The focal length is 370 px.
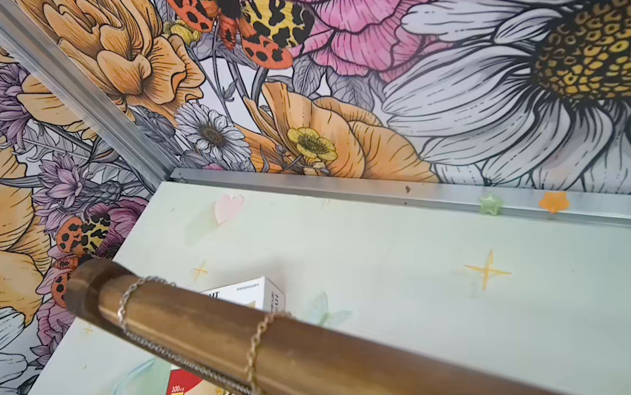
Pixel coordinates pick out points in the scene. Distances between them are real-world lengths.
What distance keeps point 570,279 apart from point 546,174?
8.8 cm

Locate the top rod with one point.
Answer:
(448,388)

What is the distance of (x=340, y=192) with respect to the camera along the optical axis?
0.456m

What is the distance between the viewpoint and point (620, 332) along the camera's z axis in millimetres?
276

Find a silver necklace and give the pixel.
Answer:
(123,313)

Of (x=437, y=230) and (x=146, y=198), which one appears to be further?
(x=146, y=198)

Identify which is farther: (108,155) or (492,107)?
(108,155)

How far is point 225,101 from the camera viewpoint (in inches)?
17.48

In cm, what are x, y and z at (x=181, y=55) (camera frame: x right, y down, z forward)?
(-15.2, -14.8, 40.7)

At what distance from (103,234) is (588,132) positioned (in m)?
0.662

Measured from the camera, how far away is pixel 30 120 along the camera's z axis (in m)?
0.513

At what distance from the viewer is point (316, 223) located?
43.8 cm

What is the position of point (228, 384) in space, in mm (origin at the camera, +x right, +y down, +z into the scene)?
(-24, 47, 98)

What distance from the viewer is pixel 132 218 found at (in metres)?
0.658

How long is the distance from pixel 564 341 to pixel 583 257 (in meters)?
0.065

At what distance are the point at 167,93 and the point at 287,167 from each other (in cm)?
18.6

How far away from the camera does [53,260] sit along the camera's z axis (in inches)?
21.75

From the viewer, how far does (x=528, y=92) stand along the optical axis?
289 millimetres

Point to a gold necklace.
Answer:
[256, 346]

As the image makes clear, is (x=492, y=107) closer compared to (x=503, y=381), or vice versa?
(x=503, y=381)
